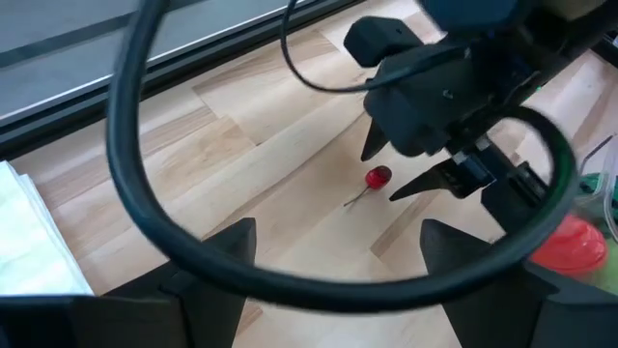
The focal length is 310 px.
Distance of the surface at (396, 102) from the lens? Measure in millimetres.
~164 millimetres
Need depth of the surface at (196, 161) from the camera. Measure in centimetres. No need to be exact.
~26 centimetres
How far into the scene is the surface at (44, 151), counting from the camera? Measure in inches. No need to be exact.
~9 inches
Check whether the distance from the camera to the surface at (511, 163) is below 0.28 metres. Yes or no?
Yes
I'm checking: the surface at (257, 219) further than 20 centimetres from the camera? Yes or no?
Yes
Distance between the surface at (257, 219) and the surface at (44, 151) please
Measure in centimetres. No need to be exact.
~17 centimetres
